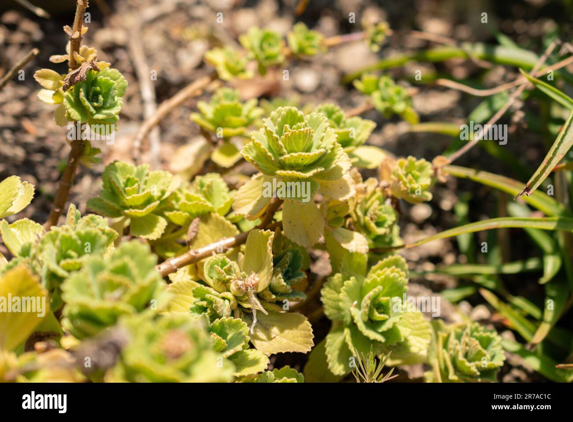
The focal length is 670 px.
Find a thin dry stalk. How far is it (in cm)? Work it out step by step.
Location: (504, 108)
Edge pixels: (448, 163), (559, 42)
Size in the image = sqrt((559 - 448)^2 + (163 - 42)^2) = 164 px
Physical size ≈ 7.8 cm
Depth = focal length * physical size / size in the image = 670 * 7.8 / 164 = 31.9 cm
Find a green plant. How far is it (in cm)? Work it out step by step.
Location: (295, 165)
Edge pixels: (294, 241), (295, 108)
Size in the image = sqrt((295 - 294)^2 + (241 - 108)^2) = 133 px
Physical size ≈ 5.1 cm
Depth = focal length * physical size / size in the image = 670 * 5.1 / 133 = 25.7 cm
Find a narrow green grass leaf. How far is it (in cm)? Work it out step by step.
Location: (489, 268)
Edge pixels: (411, 273), (542, 265)
Size in the image = sqrt((542 - 411)^2 + (273 - 265)^2) = 131 px
Physical size ≈ 6.6 cm
Depth = focal length * physical size / size in the image = 670 * 6.6 / 131 = 33.8 cm
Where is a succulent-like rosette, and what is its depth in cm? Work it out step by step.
Location: (244, 297)
Edge pixels: (181, 273), (311, 340)
Size in the image = sqrt((311 - 181)^2 + (340 - 273)^2) = 146 px
Physical size ≈ 5.6 cm
Depth = focal length * physical size / size in the image = 670 * 5.6 / 146 = 25.7 cm
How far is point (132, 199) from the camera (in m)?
0.263
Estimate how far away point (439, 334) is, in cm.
28.7
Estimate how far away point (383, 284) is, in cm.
26.6
